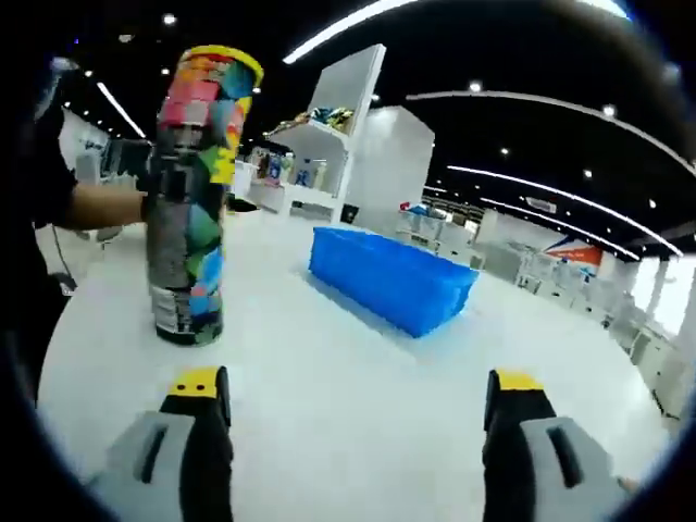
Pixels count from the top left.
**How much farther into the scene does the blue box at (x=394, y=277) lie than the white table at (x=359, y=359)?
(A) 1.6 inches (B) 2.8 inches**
B

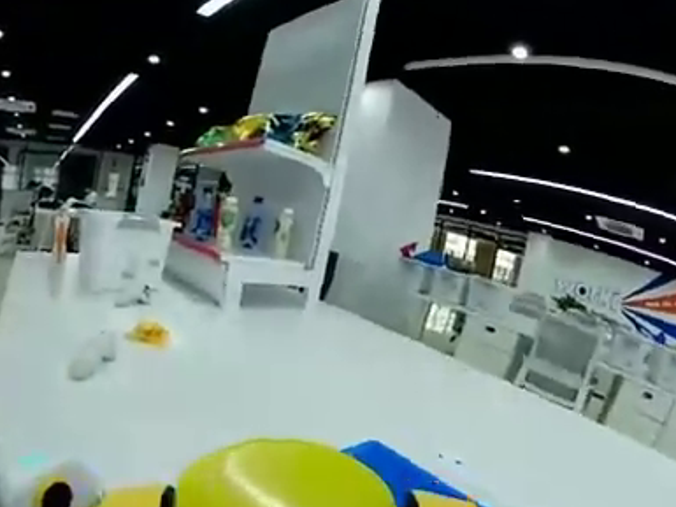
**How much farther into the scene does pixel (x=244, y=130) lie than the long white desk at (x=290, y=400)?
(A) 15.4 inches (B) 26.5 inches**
B

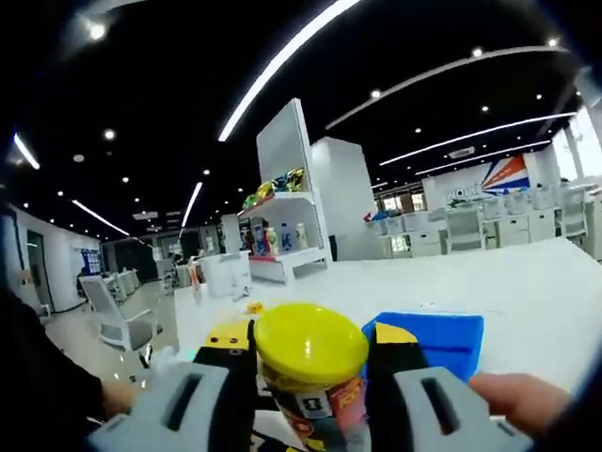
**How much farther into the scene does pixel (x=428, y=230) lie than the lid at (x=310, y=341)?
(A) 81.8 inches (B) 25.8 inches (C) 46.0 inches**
A

